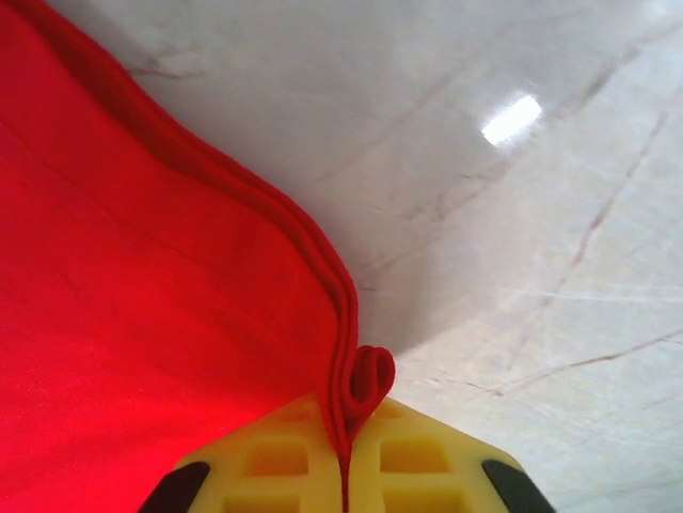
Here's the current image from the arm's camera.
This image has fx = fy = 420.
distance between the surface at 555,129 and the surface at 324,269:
0.045 m.
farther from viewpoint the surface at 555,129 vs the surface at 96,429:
The surface at 96,429.
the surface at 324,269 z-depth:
0.077 m.
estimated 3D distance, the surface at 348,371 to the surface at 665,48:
0.073 m.
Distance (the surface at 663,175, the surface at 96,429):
0.131 m.
